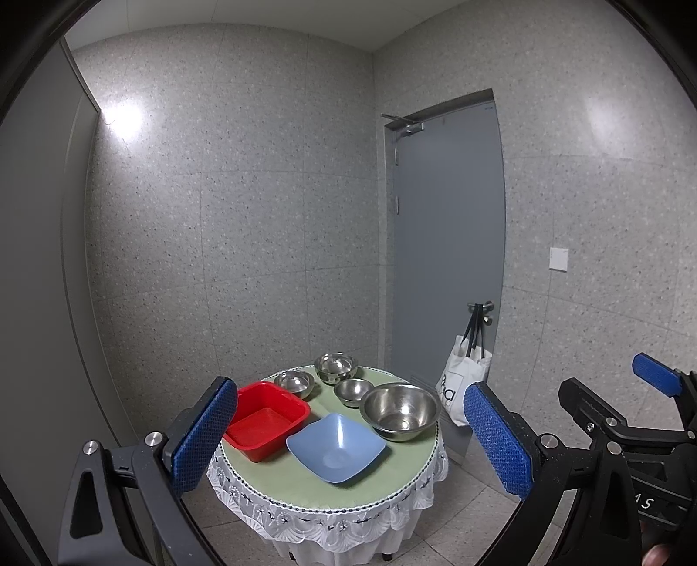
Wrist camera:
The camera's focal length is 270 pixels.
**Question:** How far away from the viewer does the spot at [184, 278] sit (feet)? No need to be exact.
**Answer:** 4 feet.

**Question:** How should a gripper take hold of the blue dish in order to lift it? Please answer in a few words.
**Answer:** Pinch its rim and keep it level

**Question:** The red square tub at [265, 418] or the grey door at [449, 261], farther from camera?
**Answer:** The grey door.

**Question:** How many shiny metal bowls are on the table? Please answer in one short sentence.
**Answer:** There are four metal bowls on the table.

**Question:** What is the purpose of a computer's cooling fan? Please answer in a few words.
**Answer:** To prevent components from overheating

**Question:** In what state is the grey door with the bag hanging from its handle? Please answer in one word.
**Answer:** Shut

